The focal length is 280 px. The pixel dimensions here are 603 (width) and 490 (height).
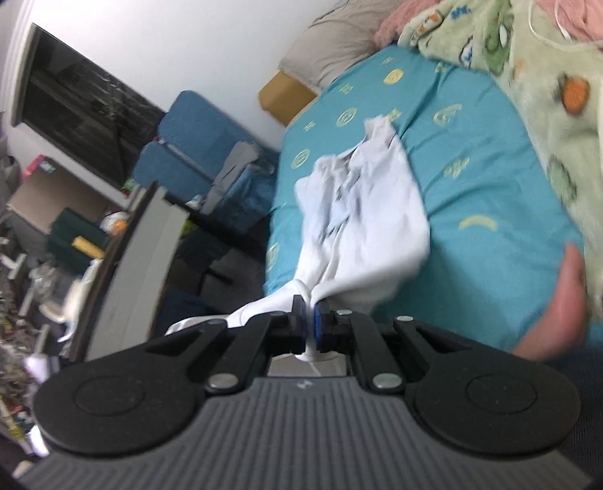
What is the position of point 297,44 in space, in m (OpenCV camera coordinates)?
(-0.038, -0.818, 1.012)

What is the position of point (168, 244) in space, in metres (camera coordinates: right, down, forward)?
(-0.468, 0.035, 0.874)

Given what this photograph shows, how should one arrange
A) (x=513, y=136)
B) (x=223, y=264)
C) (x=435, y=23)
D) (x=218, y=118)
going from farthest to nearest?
(x=223, y=264) > (x=218, y=118) > (x=435, y=23) > (x=513, y=136)

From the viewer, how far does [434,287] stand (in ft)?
1.125

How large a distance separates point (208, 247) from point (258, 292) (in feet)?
1.202

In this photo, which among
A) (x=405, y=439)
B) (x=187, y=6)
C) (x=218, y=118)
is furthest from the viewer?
(x=218, y=118)

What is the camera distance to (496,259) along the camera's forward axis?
0.293m

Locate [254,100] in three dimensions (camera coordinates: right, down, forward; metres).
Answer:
(-0.273, -0.700, 1.338)

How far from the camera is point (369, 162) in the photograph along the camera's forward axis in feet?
1.788

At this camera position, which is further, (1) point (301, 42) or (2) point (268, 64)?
(2) point (268, 64)

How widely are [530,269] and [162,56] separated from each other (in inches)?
64.85

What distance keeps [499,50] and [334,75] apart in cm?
73.6

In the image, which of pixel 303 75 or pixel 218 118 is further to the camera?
pixel 218 118

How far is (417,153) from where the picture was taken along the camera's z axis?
0.499m

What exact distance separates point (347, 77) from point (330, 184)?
0.604 m

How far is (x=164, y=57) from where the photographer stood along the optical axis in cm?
111.7

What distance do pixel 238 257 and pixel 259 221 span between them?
0.464m

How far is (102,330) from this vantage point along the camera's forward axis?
55.9 centimetres

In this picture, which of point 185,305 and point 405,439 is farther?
point 185,305

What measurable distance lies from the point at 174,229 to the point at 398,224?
788 millimetres

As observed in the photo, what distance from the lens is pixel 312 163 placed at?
31.68 inches

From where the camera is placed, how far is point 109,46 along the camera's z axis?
991 mm

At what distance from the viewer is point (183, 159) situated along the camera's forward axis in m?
1.542
